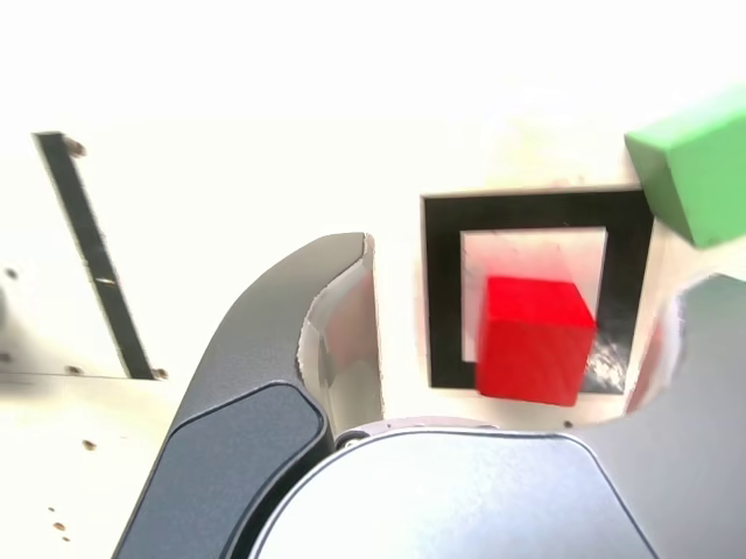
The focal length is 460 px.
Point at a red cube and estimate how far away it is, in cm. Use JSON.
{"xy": [534, 338], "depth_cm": 17.9}
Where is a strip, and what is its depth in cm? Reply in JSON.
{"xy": [93, 269], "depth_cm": 25.4}
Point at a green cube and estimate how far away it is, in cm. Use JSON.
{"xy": [694, 176], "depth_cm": 14.3}
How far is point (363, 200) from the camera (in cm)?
20.8
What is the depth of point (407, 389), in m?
0.250
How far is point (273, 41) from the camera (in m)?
0.186
